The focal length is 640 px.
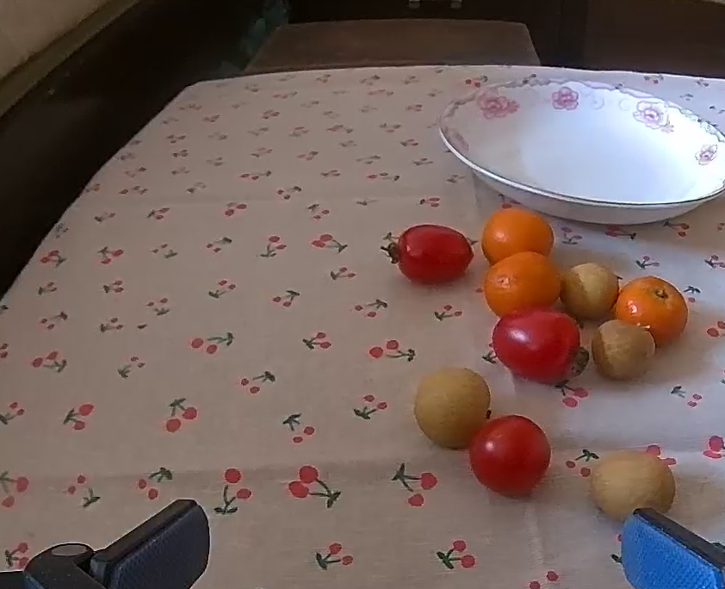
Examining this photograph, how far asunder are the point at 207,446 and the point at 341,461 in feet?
0.17

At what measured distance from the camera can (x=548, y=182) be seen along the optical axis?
0.37 m

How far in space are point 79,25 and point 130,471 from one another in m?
0.42

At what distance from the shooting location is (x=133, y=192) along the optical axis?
0.39 metres

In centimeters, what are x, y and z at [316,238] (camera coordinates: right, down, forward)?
(-2.5, -3.0, 34.3)

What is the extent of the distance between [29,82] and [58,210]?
104 mm

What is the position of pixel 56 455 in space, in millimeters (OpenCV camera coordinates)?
(-125, 61, 234)

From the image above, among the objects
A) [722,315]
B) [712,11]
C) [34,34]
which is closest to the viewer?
[722,315]

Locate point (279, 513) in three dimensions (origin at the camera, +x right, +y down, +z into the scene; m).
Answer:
(-0.030, 0.075, 0.213)

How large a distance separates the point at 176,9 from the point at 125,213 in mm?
384

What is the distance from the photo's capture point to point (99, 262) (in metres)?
0.33

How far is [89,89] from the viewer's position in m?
0.47

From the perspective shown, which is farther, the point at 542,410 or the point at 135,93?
the point at 135,93

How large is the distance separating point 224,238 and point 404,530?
7.84 inches

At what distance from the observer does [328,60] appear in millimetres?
581

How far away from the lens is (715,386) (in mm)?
242

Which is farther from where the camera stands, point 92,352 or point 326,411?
point 92,352

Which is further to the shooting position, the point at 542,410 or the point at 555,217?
the point at 555,217

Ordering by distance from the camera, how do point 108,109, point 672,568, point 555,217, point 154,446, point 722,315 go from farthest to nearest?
point 108,109
point 555,217
point 722,315
point 154,446
point 672,568

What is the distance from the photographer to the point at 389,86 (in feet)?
1.71

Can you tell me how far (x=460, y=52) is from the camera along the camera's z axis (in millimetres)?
578

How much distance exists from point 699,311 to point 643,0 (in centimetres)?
132.4

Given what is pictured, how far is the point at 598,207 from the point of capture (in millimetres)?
297
